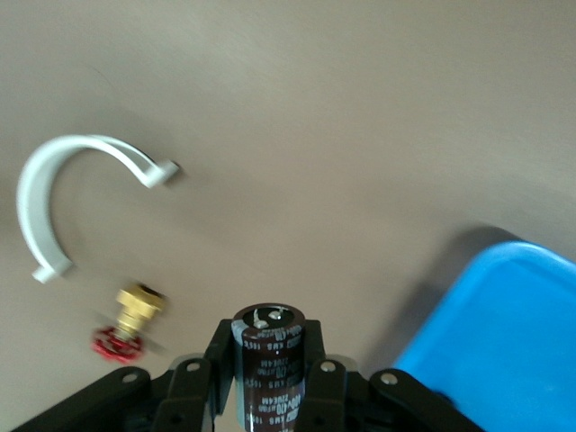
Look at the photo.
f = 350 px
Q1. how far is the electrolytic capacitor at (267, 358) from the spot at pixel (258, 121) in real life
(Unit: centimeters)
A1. 22.3

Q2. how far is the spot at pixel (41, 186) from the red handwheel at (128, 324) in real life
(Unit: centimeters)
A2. 16.6

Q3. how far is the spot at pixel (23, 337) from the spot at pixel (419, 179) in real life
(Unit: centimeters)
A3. 48.3

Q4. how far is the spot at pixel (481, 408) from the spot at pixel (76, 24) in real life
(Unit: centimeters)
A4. 51.9

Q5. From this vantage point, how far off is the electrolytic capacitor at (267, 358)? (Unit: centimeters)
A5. 13.2

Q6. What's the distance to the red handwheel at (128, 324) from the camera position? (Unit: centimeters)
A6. 35.0

